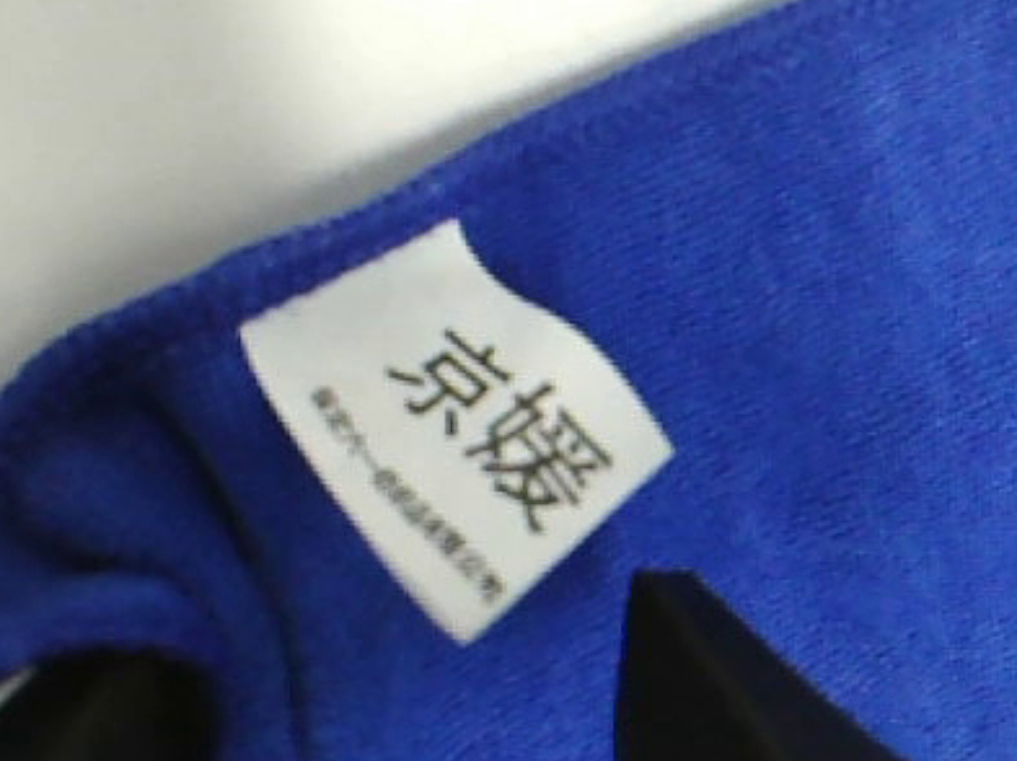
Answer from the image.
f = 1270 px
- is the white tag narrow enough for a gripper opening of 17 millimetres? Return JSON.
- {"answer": false}
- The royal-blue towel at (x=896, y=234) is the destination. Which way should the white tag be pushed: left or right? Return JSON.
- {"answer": "right"}
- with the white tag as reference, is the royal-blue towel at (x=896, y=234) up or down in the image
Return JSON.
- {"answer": "up"}
